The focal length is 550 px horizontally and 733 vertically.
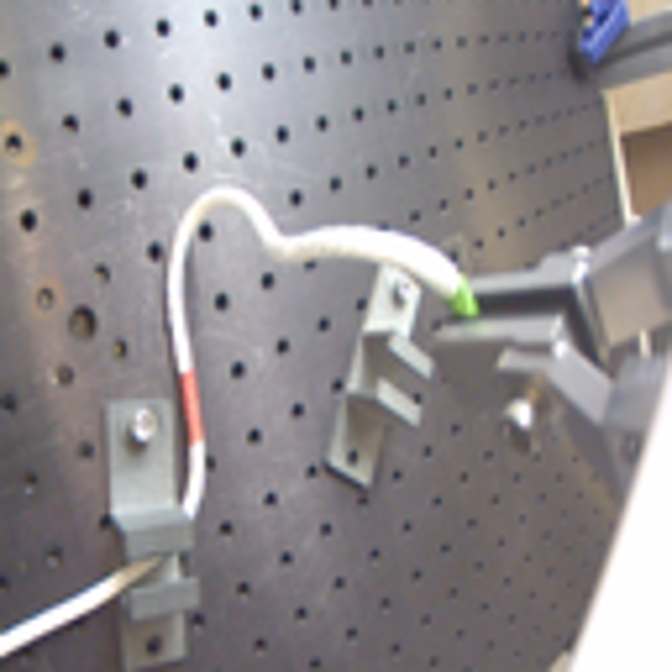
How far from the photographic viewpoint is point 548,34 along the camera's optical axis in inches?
15.84

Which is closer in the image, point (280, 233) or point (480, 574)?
point (280, 233)

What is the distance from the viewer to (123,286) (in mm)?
220

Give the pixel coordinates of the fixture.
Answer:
(391, 385)

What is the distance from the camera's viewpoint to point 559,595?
404 mm

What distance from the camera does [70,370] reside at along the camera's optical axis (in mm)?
224

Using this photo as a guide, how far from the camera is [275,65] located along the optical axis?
10.32 inches

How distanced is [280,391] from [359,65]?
141 millimetres

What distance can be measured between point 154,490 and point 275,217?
0.365 feet

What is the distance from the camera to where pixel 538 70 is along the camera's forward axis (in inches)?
15.40

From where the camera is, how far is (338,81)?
0.931ft

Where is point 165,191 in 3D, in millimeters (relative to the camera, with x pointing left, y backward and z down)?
(77, -230, -49)

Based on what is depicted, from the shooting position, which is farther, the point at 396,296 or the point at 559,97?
the point at 559,97

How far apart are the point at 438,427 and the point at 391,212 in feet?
0.325

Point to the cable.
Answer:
[291, 244]

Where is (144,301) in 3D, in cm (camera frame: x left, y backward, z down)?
(8.4, -22.5, -1.2)

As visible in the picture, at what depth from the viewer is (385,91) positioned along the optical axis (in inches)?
11.90

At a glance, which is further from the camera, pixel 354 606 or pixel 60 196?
pixel 354 606

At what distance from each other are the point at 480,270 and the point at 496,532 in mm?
133
